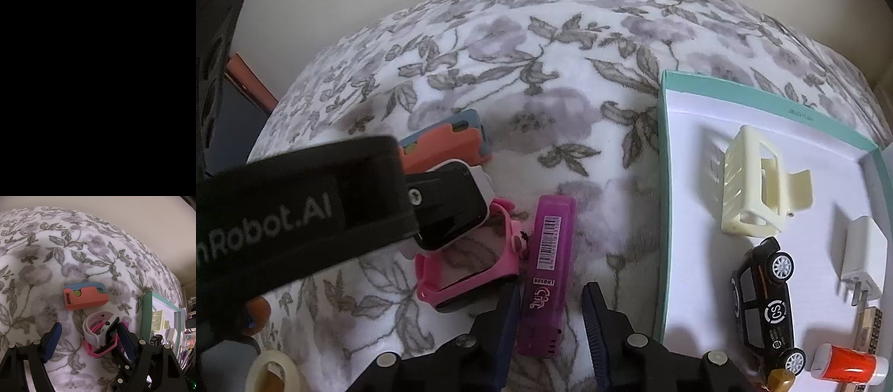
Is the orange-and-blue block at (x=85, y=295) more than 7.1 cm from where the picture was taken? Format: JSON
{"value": true}

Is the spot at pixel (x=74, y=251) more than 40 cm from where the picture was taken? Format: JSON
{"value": false}

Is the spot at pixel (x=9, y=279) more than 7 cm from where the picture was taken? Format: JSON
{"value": true}

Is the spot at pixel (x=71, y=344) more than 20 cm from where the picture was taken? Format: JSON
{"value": false}

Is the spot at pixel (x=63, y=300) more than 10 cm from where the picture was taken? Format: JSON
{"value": true}

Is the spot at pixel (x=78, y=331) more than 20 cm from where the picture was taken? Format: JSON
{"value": false}

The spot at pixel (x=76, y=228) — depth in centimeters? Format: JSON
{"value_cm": 21.1}

